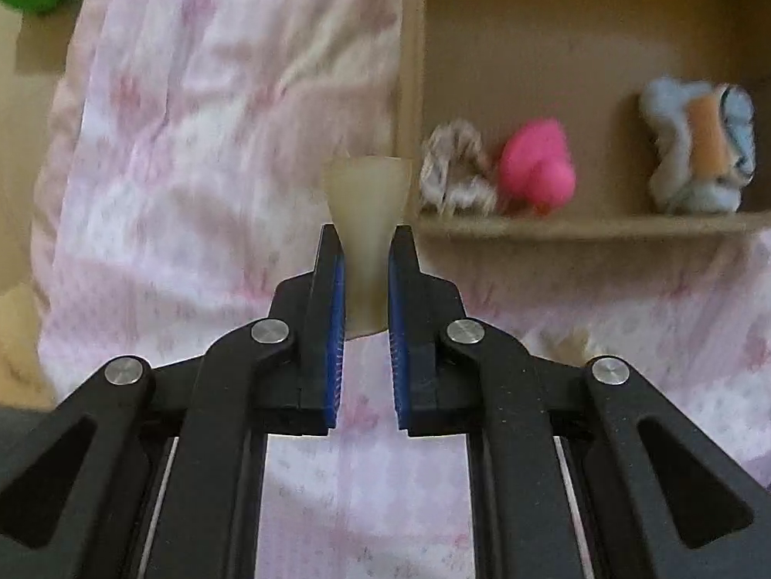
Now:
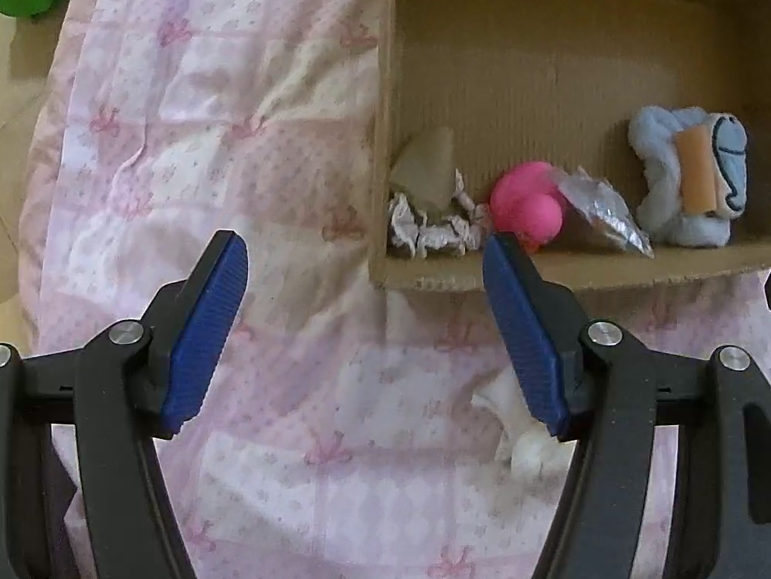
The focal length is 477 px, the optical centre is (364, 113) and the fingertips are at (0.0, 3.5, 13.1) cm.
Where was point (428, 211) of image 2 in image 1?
[453, 172]
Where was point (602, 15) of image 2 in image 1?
out of view
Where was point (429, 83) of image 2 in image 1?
[452, 54]
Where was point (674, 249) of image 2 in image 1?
[686, 215]
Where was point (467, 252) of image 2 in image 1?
[489, 212]
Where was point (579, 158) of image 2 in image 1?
[593, 126]
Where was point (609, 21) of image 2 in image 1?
out of view
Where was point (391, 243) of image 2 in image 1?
[421, 203]
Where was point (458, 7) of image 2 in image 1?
out of view
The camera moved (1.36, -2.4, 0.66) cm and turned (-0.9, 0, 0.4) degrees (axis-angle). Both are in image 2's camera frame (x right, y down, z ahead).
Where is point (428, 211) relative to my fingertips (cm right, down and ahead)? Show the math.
In image 1: (453, 172)
Lens distortion: small
Without the rotation = (453, 172) rotated by (0.9, 0, -0.4) degrees = (453, 164)
Shift in y = 164 - 211 = -47 px
Pixels from centre = 164 - 113 = 51 px
Depth = (focal length × move down - pixels from centre × move ahead) / shift = (477 × (-2.4) - 51 × 0.66) / (-47) = (-1144.8 - 33.66) / (-47) = -1178.46 / (-47) = 25.1 cm
Right of the camera = (x - centre x) × depth / focal length = (428 - 364) × 25.1 / 477 = 3.4 cm
Down from the camera = (y - centre y) × depth / focal length = (211 - 113) × 25.1 / 477 = 5.2 cm
Offset = (right, down, depth) - fingertips = (3.4, 5.2, 25.1) - (0.0, 3.5, 13.1) = (3.4, 1.7, 12.0) cm
If I closed now, would that point be between the fingertips? no
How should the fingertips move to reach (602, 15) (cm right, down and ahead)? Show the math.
In image 1: out of view, so can't triangulate
Depth ≈ 28.7 cm
Right of the camera ≈ 15.9 cm
Down from the camera ≈ -6.6 cm
Offset = (right, down, depth) - fingertips = (15.9, -6.6, 28.7) - (0.0, 3.5, 13.1) = (15.9, -10.1, 15.6) cm
If I closed now, would that point be between the fingertips? no
